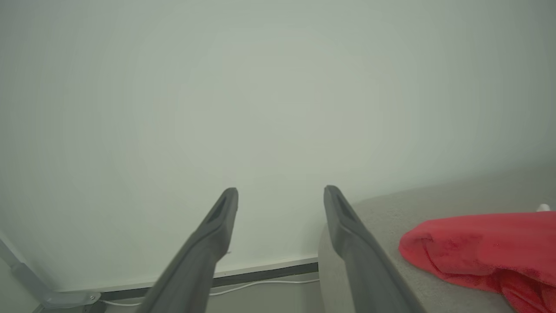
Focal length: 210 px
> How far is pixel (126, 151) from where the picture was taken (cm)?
About 52.9 cm
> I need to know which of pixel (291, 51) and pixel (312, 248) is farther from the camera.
Pixel (312, 248)
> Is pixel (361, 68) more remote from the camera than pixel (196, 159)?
No
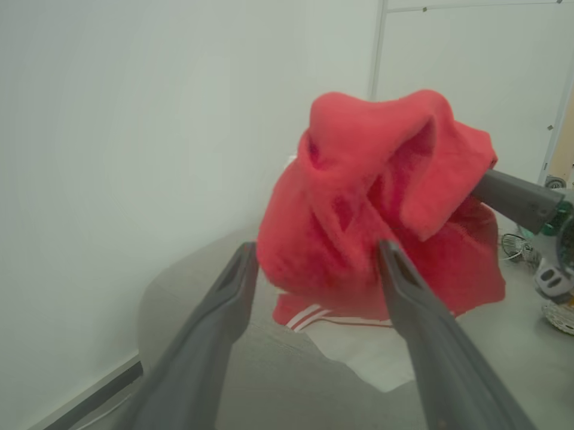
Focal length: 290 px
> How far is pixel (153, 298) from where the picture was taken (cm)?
About 54.7 cm
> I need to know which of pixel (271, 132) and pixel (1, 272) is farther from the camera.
Pixel (271, 132)
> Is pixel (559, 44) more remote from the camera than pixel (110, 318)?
Yes
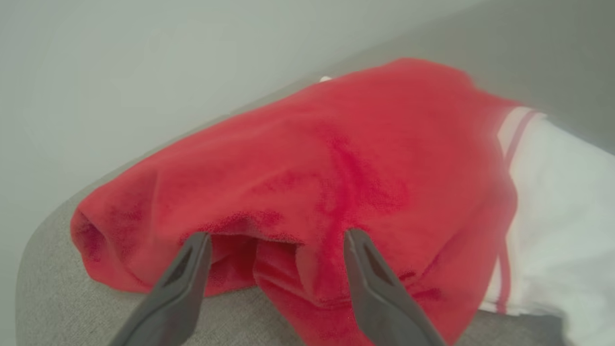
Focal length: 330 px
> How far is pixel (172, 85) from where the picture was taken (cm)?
About 46.6 cm
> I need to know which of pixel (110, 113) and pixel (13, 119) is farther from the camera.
Pixel (110, 113)
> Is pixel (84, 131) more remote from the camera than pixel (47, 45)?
Yes
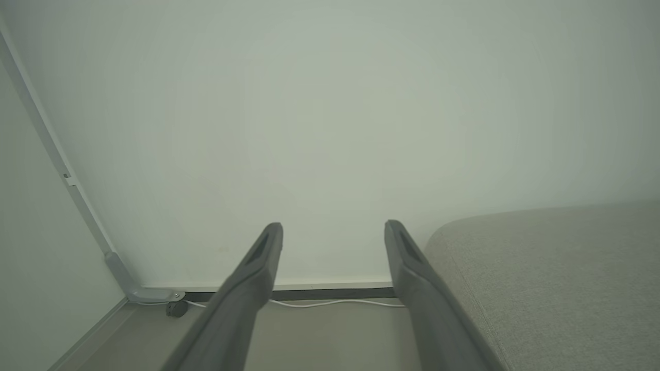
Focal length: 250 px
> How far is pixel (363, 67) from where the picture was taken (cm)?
About 52.8 cm
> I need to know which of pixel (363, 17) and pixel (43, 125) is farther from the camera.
Pixel (43, 125)
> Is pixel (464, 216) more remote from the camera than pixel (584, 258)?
Yes
